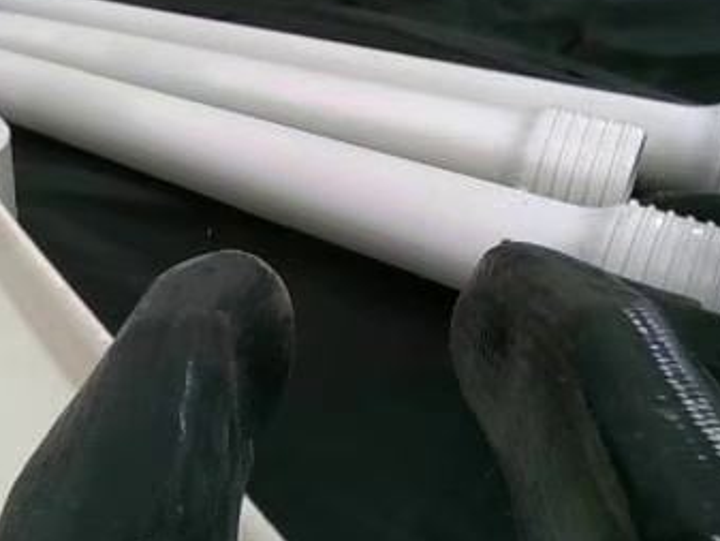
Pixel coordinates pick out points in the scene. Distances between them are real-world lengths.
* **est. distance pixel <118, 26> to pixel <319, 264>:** 17.6 cm.
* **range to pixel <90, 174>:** 31.1 cm.
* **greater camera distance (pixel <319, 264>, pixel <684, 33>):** Pixel <684, 33>.
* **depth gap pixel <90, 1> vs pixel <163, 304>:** 31.1 cm.
